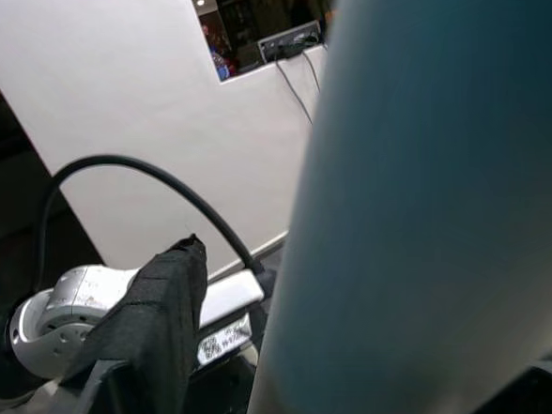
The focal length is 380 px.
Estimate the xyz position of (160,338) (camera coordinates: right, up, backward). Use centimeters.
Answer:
(-2.1, -2.4, -6.7)

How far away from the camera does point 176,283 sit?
82 mm

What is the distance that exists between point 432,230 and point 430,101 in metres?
0.02

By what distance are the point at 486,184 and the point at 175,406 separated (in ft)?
0.23

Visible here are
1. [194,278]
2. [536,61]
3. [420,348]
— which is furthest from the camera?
[194,278]

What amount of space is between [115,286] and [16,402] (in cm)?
12.2

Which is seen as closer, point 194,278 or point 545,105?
point 545,105

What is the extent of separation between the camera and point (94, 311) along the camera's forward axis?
0.713ft

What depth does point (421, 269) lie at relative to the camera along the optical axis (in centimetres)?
5.8

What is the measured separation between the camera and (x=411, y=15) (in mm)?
48

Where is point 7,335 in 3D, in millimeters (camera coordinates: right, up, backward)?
(-178, -85, -245)

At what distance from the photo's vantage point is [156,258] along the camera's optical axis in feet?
0.30

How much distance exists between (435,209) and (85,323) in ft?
0.73

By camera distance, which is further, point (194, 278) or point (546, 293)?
point (194, 278)

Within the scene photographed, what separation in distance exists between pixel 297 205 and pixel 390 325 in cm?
2.6

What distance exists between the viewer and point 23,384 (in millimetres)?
255

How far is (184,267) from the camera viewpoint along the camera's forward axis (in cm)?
8.8

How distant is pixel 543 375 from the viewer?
2.63 inches

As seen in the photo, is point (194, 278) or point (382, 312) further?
point (194, 278)

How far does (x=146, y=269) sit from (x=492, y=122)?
7.2 centimetres

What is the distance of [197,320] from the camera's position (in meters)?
0.09

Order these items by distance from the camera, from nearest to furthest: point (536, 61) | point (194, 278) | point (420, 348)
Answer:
point (536, 61) < point (420, 348) < point (194, 278)

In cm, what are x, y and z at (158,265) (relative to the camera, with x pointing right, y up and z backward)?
(-2.7, -1.4, -8.7)
